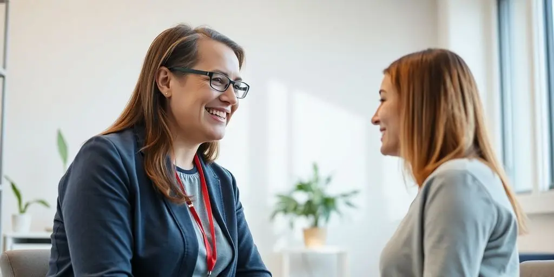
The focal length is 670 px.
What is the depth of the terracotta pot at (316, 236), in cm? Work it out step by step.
Edges: (303, 237), (326, 237)
Physical size: about 15.4 cm
Size in the image = 326 - 303 = 23 px
Distance from the camera = focal length * physical size / size in the image = 670 * 15.4 / 23 = 448.6 cm
